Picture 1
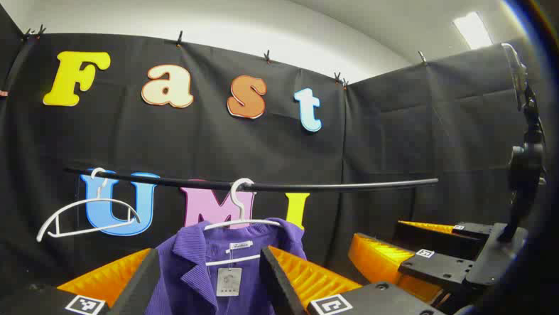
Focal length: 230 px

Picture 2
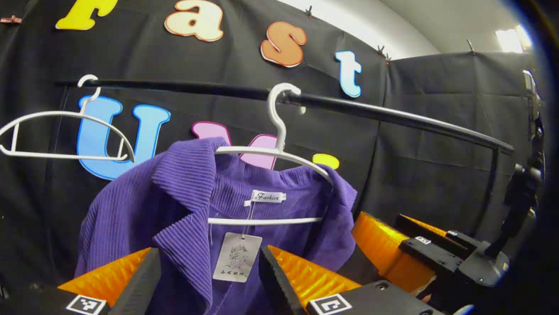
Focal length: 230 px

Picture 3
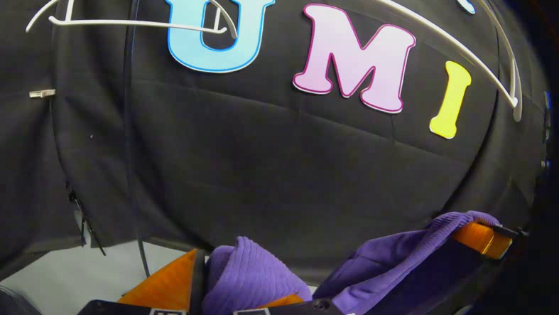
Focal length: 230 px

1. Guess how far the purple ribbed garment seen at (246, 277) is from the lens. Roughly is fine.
about 4 inches
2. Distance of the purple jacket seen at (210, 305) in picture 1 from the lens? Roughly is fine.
about 12 inches
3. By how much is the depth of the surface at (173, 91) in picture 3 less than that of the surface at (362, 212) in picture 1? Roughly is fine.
25 inches
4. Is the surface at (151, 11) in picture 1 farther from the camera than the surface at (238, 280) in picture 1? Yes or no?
yes
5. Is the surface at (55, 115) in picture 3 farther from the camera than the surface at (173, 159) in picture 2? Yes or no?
yes
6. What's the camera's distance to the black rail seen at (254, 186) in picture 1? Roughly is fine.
about 17 inches
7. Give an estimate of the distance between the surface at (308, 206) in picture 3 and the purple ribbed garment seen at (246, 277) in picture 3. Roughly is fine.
about 27 inches
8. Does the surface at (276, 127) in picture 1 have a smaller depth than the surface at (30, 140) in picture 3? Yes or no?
no
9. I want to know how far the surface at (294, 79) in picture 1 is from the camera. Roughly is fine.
about 49 inches
